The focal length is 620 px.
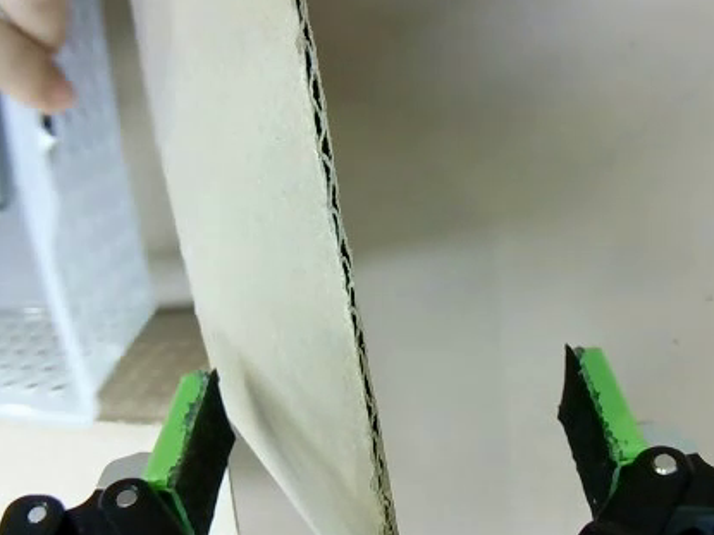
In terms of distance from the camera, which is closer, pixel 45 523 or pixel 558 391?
pixel 45 523

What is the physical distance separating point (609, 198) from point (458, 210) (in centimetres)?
6.7

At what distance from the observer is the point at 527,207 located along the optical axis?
26.5 centimetres

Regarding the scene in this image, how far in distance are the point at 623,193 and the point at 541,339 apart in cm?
7.8

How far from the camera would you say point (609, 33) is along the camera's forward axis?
23.2 centimetres

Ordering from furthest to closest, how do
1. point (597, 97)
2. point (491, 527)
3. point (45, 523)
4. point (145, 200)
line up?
point (491, 527) → point (145, 200) → point (597, 97) → point (45, 523)

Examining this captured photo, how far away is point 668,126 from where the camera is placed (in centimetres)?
24.0

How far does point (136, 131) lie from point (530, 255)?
7.40 inches

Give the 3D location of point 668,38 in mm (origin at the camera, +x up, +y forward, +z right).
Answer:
(94, 227, 130)

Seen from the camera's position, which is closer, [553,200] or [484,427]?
[553,200]

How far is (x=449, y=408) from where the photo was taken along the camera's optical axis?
12.11 inches

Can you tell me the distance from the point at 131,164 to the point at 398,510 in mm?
234

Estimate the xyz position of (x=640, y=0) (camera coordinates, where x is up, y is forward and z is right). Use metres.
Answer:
(0.109, 0.224, 0.117)

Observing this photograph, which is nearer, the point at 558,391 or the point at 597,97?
the point at 597,97

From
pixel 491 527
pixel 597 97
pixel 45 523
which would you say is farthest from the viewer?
pixel 491 527

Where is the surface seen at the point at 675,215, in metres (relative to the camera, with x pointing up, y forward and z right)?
(0.021, 0.253, 0.141)

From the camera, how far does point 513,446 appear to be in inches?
12.16

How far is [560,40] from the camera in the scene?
237 mm

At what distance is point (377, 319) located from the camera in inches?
11.72

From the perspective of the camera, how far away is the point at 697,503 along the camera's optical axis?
88 mm

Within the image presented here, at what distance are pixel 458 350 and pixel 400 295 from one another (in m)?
0.039

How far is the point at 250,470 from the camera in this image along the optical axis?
0.351 m

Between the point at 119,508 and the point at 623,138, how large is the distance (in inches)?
9.25
